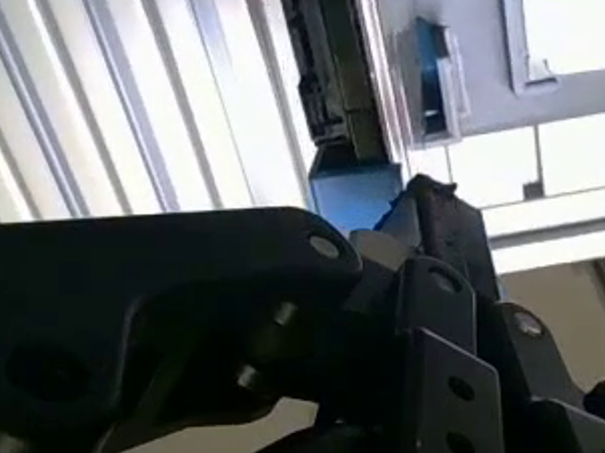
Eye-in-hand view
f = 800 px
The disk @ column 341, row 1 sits 0.16 m from the camera.
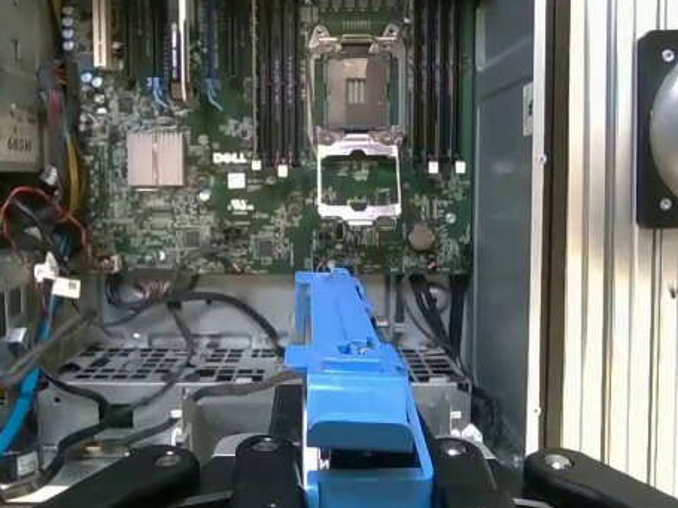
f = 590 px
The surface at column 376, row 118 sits 0.46 m from the camera.
